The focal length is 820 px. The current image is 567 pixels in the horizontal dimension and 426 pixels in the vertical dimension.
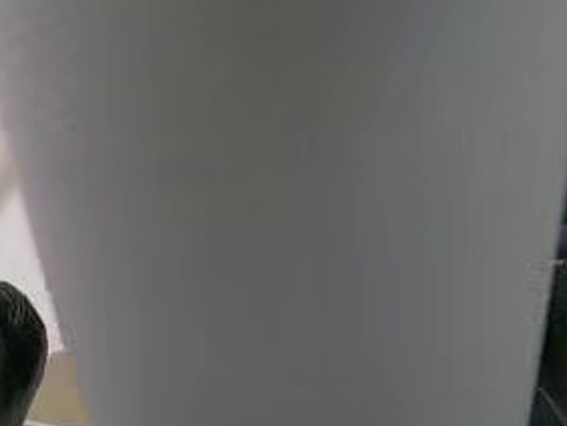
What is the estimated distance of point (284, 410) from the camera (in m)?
0.06

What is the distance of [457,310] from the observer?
59 millimetres

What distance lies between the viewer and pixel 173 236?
0.05m

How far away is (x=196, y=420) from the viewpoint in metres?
0.06

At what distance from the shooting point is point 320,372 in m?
0.06

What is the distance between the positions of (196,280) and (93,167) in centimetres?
1.0

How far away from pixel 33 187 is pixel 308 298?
0.02 meters

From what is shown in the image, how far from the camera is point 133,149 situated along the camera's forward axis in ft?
0.17

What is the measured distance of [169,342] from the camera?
58 millimetres

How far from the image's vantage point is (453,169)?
0.05 meters

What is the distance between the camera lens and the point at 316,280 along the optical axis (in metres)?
0.05

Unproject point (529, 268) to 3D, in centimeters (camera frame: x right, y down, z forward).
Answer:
(1.8, 0.4, 6.2)

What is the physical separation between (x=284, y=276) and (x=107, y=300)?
1.3 centimetres

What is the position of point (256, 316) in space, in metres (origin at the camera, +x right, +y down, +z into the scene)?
(-0.002, 0.007, 0.055)

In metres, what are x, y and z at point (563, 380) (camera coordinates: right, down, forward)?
(0.027, 0.016, 0.082)
